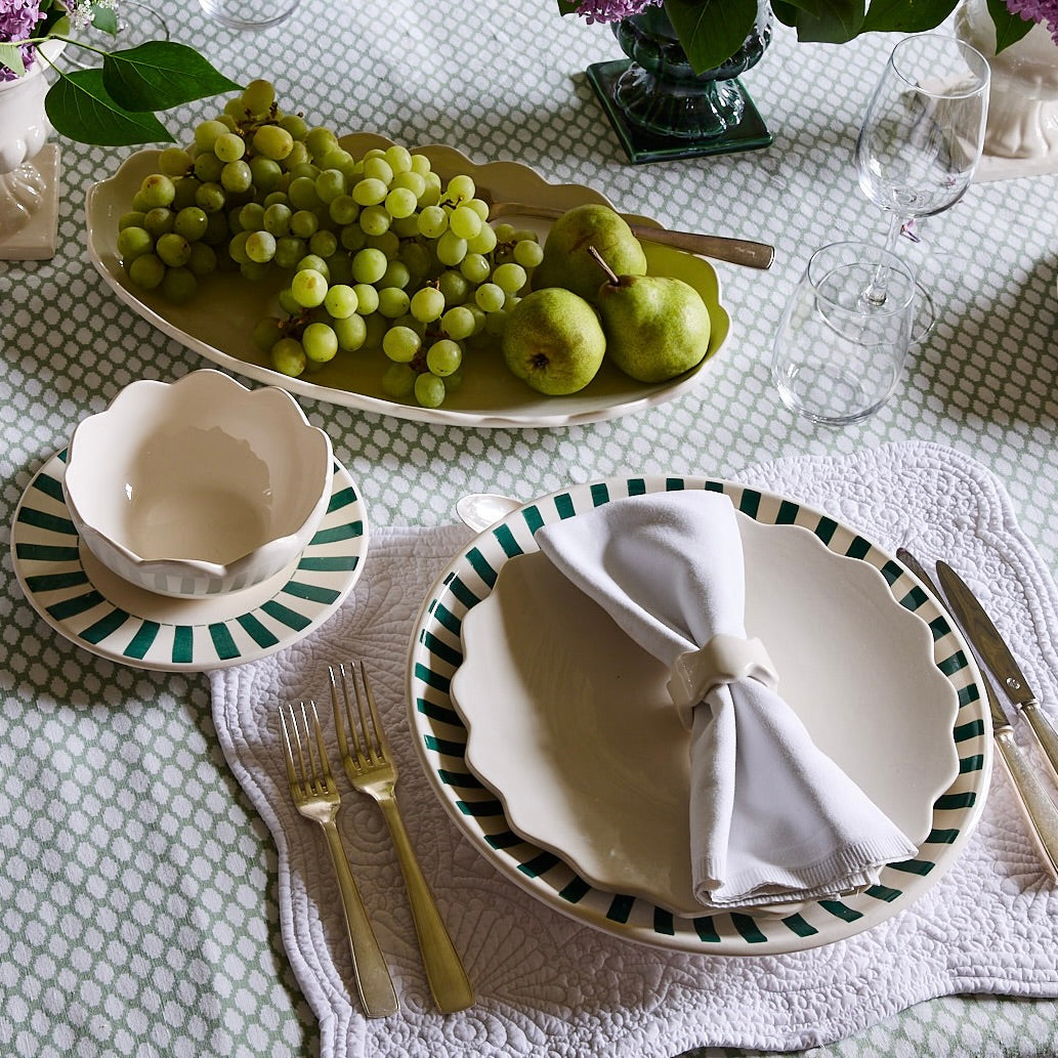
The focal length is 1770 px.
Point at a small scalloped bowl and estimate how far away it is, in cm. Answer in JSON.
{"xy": [198, 483], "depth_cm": 96.0}
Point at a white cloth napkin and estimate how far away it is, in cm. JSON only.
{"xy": [735, 719], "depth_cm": 83.3}
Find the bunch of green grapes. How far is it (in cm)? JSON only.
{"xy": [330, 246], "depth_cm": 104.1}
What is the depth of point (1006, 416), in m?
1.09
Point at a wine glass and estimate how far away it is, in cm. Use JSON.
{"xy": [922, 140], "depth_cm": 104.3}
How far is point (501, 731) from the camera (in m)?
0.85
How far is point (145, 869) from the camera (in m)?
0.86
